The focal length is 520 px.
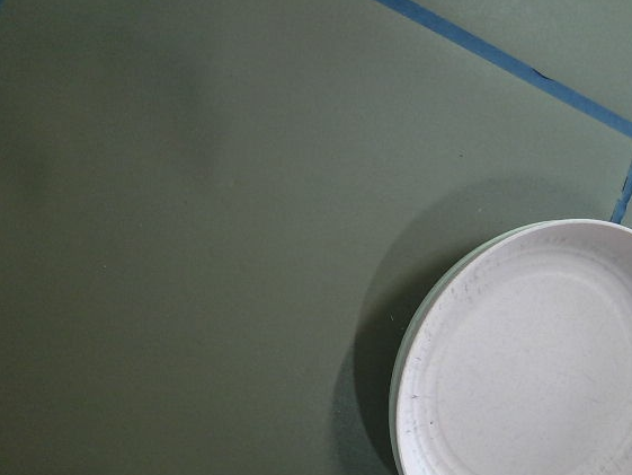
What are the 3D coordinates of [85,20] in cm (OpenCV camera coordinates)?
(-12.0, -11.2, 27.5)

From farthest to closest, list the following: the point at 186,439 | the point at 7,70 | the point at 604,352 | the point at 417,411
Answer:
the point at 604,352 → the point at 417,411 → the point at 186,439 → the point at 7,70

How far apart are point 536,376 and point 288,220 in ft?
0.66

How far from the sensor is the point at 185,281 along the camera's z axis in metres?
0.30

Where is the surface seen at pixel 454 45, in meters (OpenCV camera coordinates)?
(0.086, -0.119, 0.328)

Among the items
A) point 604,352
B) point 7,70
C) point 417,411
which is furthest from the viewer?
point 604,352

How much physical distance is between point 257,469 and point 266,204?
0.16 meters

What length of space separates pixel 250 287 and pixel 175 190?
2.76 inches

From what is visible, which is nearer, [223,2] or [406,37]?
[223,2]

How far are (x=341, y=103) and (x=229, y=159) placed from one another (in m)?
0.07

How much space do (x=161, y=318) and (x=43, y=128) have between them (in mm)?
118

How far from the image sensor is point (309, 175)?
0.31 meters

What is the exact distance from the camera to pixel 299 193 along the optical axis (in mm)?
311

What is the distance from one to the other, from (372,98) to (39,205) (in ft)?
0.64

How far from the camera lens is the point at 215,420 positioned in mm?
311

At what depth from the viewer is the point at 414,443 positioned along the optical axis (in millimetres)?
331

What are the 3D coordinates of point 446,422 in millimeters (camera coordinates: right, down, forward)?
(86, 121, 339)

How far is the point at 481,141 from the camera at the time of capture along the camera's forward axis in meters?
0.34

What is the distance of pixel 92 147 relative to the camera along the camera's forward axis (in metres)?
0.28

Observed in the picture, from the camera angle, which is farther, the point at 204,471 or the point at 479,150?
the point at 479,150

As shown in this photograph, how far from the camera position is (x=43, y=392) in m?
0.29

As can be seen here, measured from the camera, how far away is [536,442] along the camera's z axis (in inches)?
14.10

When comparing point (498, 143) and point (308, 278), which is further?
point (498, 143)
